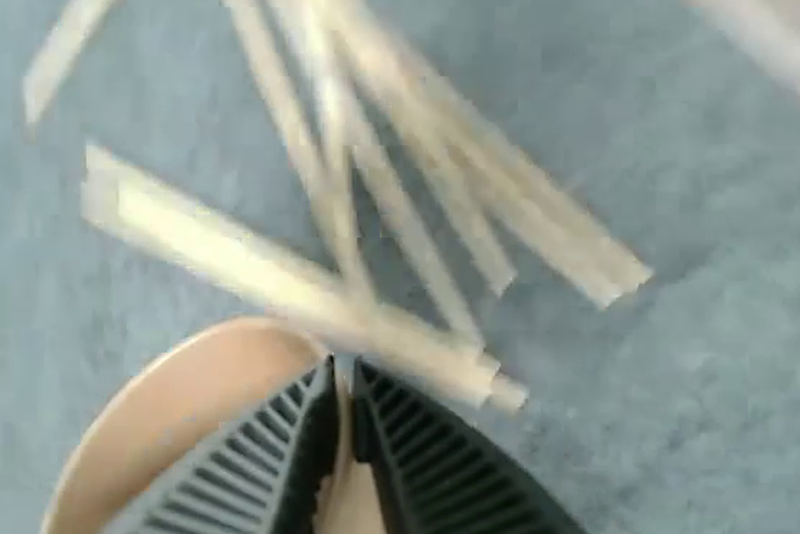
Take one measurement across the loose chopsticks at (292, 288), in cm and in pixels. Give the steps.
Physical size ≈ 21.1 cm
Edge pixels: (85, 179), (518, 408)
Size in the image = √((518 − 85)² + (408 − 179)²) = 490 px
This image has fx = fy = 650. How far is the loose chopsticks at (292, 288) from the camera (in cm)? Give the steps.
Distance = focal length × physical size ÷ size in the image = 650 × 21.1 ÷ 490 = 28.0 cm
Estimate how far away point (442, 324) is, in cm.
28.1
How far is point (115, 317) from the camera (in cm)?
28.2
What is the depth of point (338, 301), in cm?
28.0
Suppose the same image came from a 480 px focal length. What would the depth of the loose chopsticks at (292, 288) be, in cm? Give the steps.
Distance = focal length × physical size ÷ size in the image = 480 × 21.1 ÷ 490 = 20.7 cm
